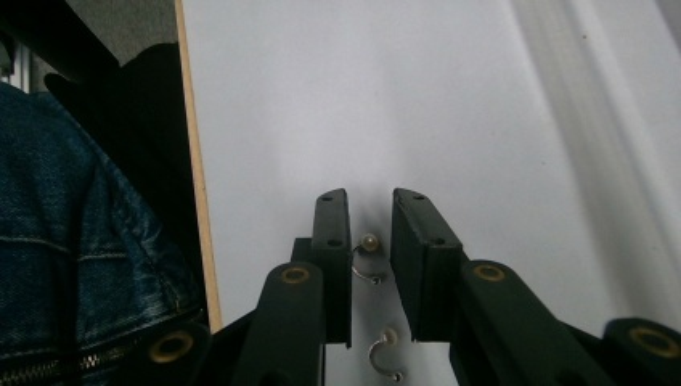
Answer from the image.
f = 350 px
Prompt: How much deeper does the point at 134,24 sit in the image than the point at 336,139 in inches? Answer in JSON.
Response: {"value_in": 31.8}

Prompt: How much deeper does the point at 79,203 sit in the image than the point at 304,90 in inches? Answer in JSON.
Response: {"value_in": 2.4}

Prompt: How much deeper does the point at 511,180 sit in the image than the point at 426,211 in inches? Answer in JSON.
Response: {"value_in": 1.2}

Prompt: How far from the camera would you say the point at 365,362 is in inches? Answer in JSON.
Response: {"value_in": 4.2}

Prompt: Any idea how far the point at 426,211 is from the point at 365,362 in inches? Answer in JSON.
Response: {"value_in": 2.2}

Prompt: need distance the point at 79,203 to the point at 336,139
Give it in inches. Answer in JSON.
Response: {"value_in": 6.1}

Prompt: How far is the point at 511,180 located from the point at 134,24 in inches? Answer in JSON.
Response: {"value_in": 43.7}

